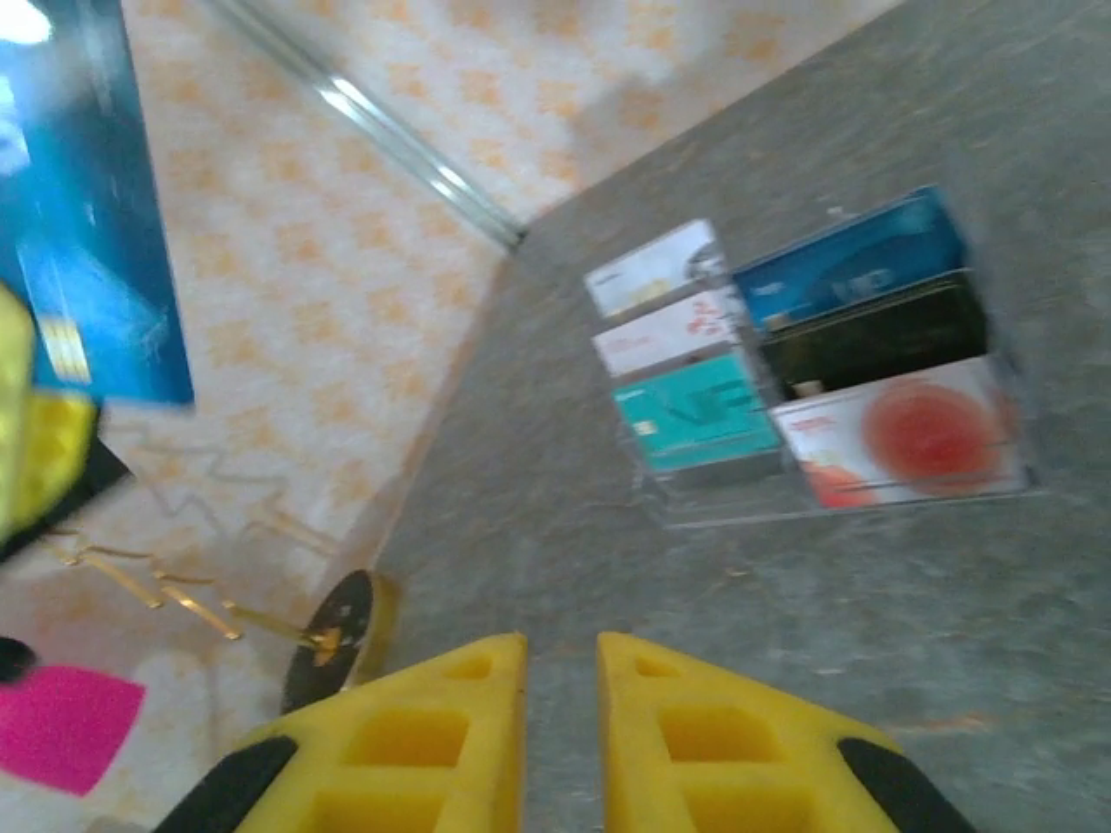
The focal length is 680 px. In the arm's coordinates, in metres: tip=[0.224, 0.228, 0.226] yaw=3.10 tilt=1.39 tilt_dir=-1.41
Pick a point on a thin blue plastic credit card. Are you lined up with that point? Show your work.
Thin blue plastic credit card: at (96, 209)
Where the gripper would land, going straight down: below the image
Offset right in the image ≈ -0.029 m
Offset up in the image ≈ 0.063 m
Image right, in the arm's axes = (cos(yaw), sin(yaw)) = (cos(3.10), sin(3.10)) = (-0.999, 0.042)
Image up, in the arm's axes = (-sin(yaw), cos(yaw)) = (-0.042, -0.999)
Move = offset right × image right + offset up × image up = -0.029 × (-0.999, 0.042) + 0.063 × (-0.042, -0.999) = (0.026, -0.064) m
Target = tip + move = (0.224, 0.228) + (0.026, -0.064) = (0.250, 0.164) m
Length of the move = √(0.026² + (-0.064)²) = 0.069 m
Lined up (within 0.02 m)? 0.069 ≥ 0.02, so no
